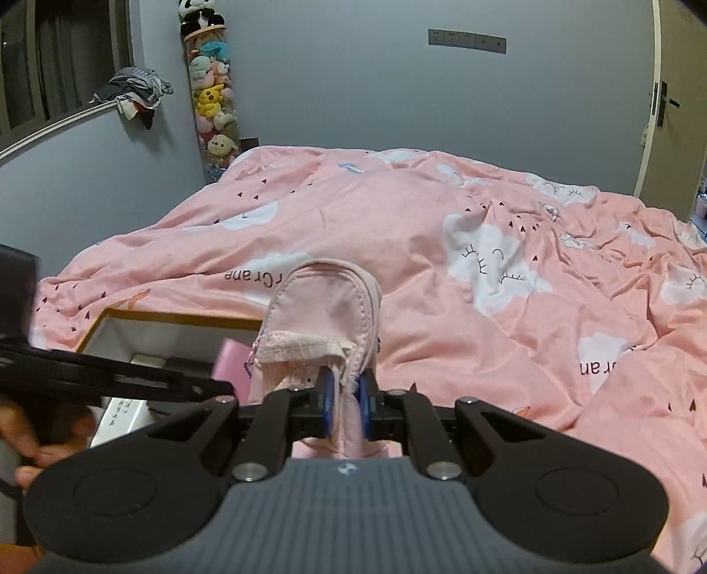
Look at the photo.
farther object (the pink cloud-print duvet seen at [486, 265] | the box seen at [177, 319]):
the pink cloud-print duvet
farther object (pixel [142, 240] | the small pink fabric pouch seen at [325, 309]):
pixel [142, 240]
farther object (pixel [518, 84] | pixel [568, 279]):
pixel [518, 84]
